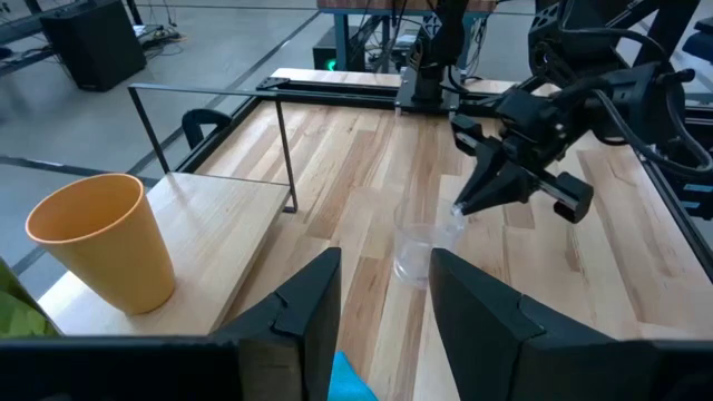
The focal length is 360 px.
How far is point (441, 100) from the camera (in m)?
0.742
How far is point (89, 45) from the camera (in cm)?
283.2
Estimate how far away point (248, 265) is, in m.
0.412
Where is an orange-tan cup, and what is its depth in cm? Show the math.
Position in the image: (97, 211)
Opposite edges: (61, 188), (174, 284)
Apparent size = sqrt((174 - 61)**2 + (284 - 188)**2) = 148 px
Real size ~ 13.1 cm
Depth = focal length * real size / apparent size = 360 * 13.1 / 148 = 31.9 cm
